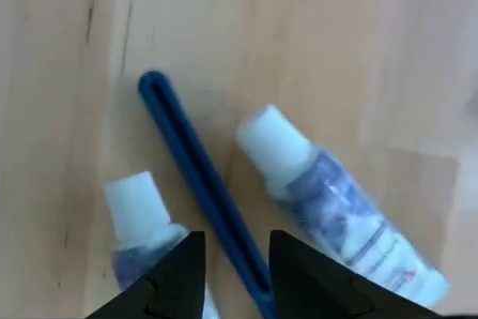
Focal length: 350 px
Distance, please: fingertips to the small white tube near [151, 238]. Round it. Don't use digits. Three centimetres.
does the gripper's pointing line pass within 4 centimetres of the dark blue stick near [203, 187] Yes.
